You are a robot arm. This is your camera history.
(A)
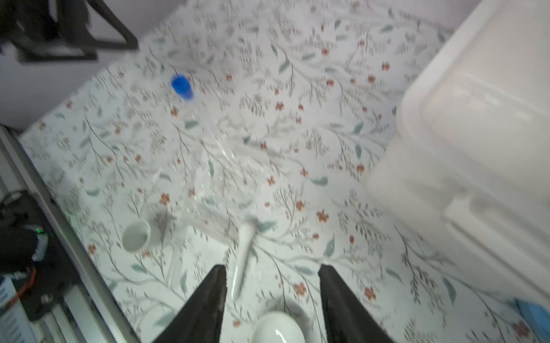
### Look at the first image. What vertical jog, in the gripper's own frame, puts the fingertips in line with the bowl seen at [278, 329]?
Jog 18.9 cm down.

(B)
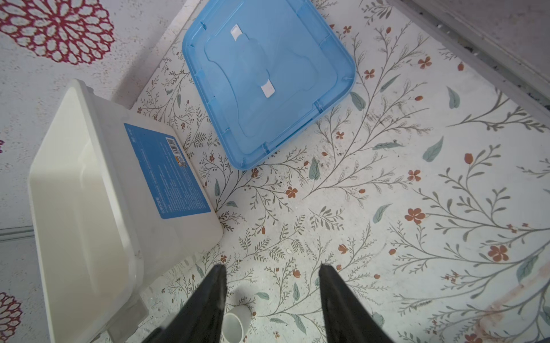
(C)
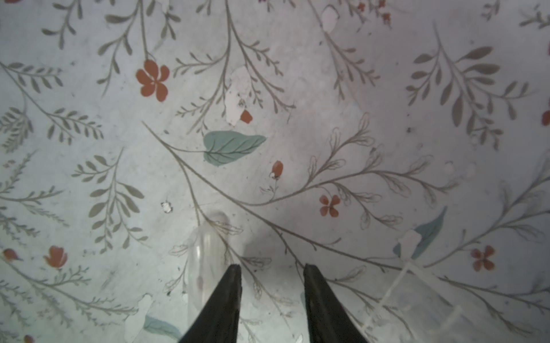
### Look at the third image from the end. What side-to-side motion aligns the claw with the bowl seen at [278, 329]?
About 0.9 cm right.

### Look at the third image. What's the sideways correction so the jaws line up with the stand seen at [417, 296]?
Roughly 7.9 cm right.

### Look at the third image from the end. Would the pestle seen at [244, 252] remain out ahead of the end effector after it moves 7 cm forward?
yep

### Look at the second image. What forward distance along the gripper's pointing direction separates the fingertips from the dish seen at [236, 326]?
Looks like 11.8 cm.

